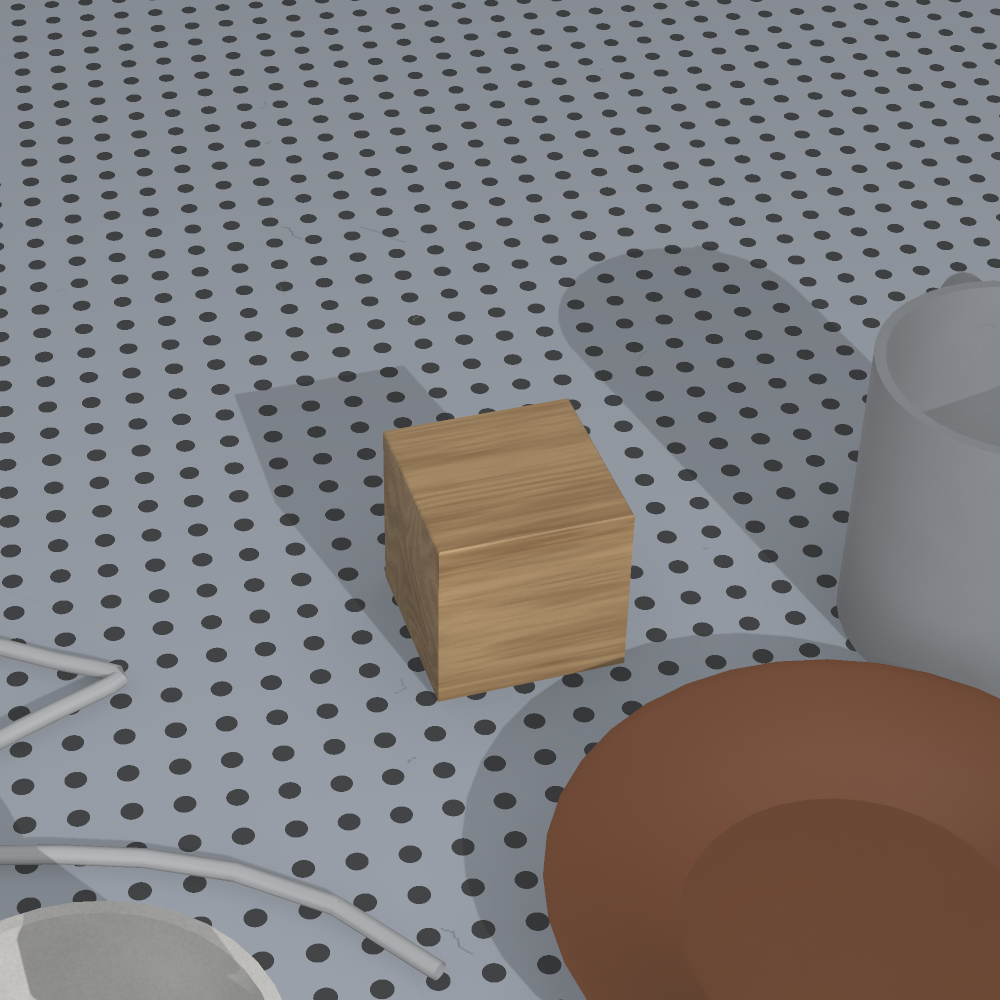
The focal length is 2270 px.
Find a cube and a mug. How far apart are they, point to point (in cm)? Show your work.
Cube: at (506, 548), depth ~ 57.7 cm
Mug: at (930, 491), depth ~ 57.0 cm
Offset in the image plane ~ 10.8 cm
Depth offset = 57.7 - 57.0 = 0.7 cm
Distance = sqrt(offset in the image plane**2 + depth offset**2) = sqrt(10.8**2 + 0.7**2) = 10.8 cm
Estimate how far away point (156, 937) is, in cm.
44.6
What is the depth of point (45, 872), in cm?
55.6
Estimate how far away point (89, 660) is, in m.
0.607
